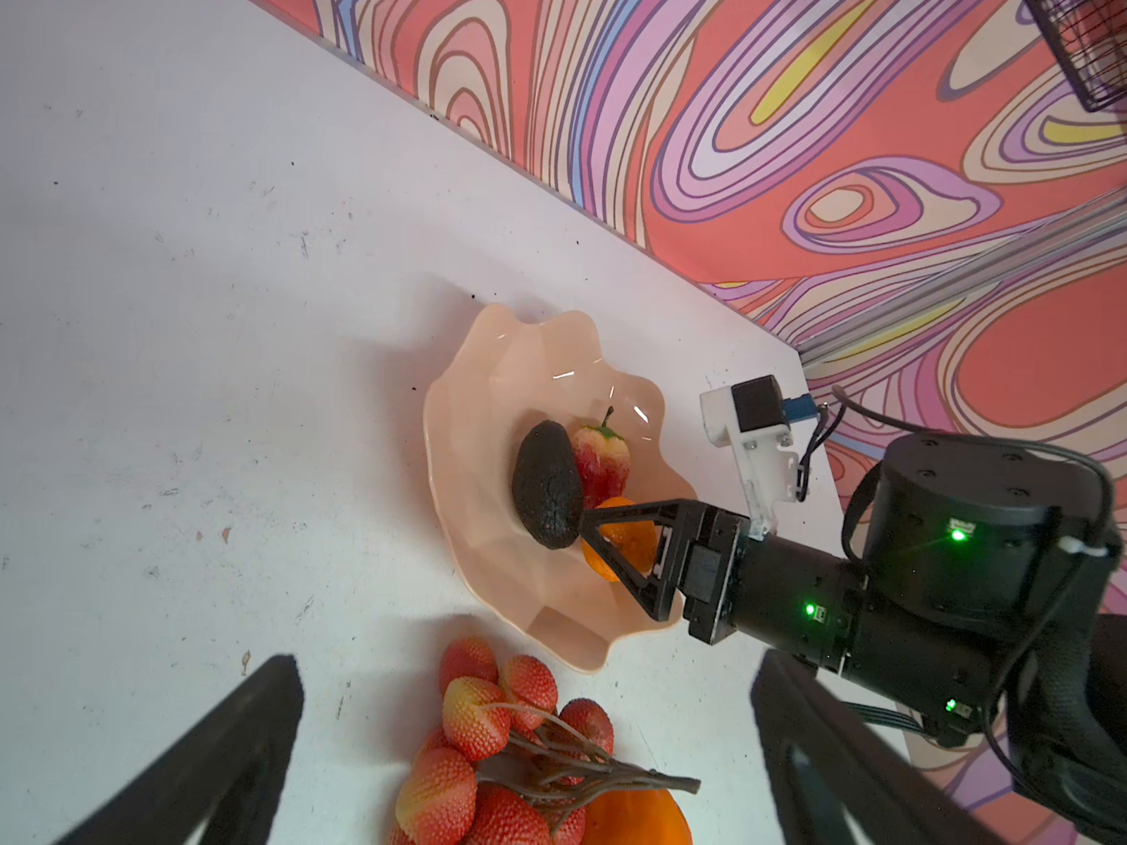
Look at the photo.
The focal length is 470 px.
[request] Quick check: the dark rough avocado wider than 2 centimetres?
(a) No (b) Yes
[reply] b
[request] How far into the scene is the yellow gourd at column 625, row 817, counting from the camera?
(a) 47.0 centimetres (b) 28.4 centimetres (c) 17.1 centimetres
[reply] b
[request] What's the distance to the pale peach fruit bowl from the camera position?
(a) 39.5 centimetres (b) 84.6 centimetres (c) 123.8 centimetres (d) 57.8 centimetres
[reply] a
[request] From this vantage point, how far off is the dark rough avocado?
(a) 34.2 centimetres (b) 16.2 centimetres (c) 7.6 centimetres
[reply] a
